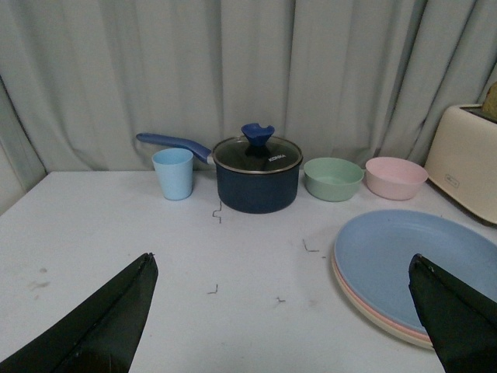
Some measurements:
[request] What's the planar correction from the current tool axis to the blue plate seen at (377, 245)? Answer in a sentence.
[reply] Move the gripper 19.4 cm to the right and 24.6 cm down.
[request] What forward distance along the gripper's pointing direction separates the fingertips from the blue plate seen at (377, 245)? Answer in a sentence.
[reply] Along where the gripper points, the separation between its tips and the blue plate is 29.9 cm.
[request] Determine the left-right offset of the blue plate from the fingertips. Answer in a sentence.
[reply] The off-center distance of the blue plate from the gripper centerline is 19.4 cm to the right.
